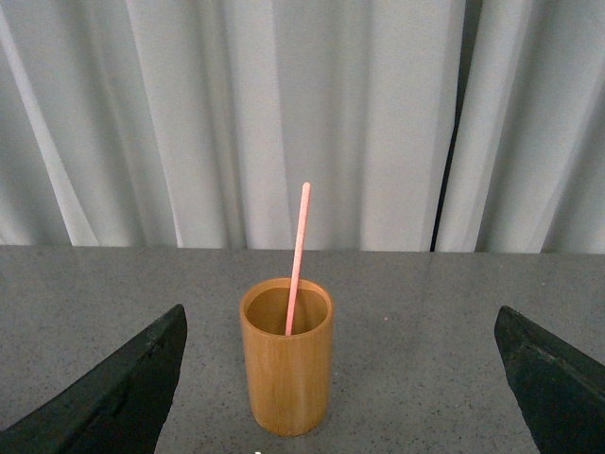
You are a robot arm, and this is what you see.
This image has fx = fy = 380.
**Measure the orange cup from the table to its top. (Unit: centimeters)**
13.2 centimetres.

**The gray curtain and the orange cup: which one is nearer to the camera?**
The orange cup.

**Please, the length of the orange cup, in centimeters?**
14.8 centimetres.

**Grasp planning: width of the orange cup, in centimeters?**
7.5 centimetres.

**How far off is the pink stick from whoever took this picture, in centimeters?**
35.0 centimetres.

